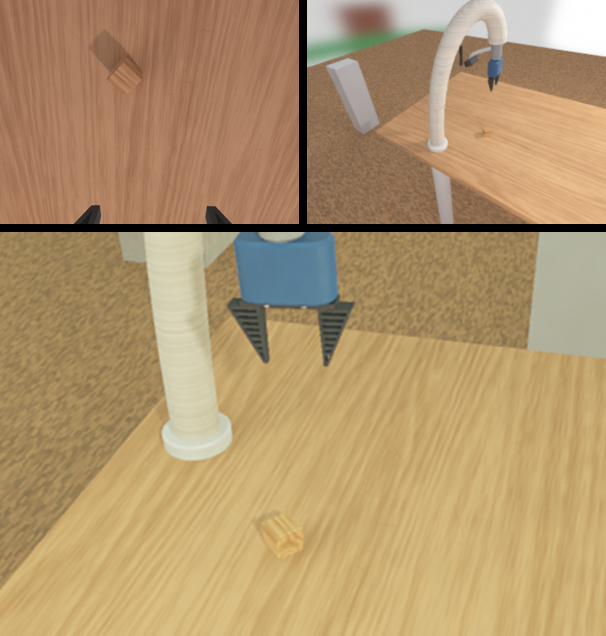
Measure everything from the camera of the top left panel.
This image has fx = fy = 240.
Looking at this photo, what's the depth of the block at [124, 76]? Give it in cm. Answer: 30.5 centimetres
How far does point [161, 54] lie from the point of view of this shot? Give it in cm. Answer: 32.6 centimetres
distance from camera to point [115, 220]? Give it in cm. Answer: 47.3 centimetres
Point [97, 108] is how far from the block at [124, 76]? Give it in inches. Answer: 3.3 inches
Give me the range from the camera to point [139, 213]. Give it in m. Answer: 0.465 metres
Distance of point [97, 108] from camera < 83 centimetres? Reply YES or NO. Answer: YES
